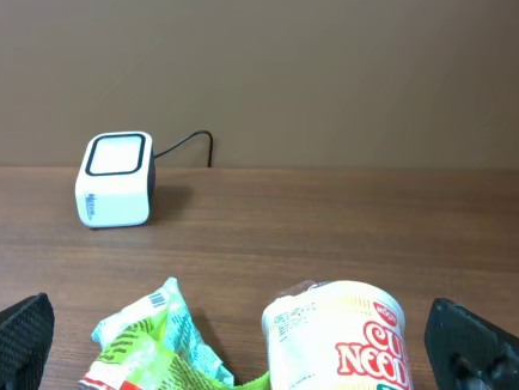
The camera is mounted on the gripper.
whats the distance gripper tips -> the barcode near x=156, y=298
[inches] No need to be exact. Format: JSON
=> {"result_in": 9}
